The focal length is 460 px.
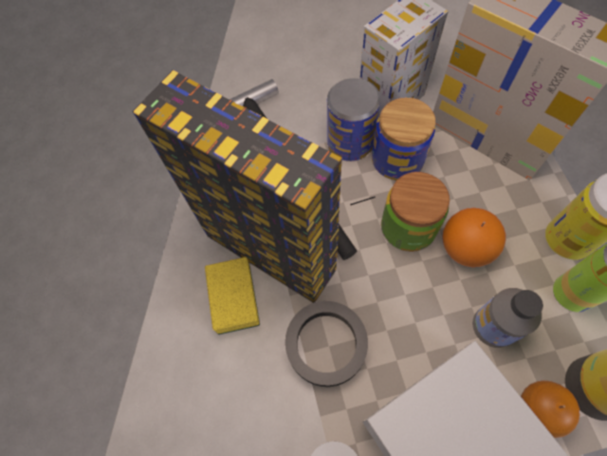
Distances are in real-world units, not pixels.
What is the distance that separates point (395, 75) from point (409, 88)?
0.076 m

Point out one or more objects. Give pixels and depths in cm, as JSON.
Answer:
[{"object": "can", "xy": [352, 118], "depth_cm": 62.3}, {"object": "box", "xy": [248, 181], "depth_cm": 39.2}, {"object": "bottle", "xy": [508, 317], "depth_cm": 51.8}]

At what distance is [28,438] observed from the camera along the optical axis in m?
1.239

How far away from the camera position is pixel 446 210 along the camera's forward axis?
0.576 m

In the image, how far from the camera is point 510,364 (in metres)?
0.586

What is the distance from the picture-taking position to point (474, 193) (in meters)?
0.688

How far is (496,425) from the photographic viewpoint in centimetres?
48.8

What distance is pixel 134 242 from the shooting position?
146.3 centimetres

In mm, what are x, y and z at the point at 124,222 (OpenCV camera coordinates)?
(-579, -17, 1494)

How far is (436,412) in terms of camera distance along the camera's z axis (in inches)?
19.53

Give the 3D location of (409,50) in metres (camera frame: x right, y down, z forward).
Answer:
(0.141, -0.235, 0.613)

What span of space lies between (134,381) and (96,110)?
1.369m

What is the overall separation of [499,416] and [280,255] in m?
0.292

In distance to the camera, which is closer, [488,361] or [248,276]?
[488,361]

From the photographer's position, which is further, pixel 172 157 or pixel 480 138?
pixel 480 138

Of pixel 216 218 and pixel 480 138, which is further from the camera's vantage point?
pixel 480 138

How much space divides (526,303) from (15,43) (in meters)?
2.112

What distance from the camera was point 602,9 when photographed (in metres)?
1.777
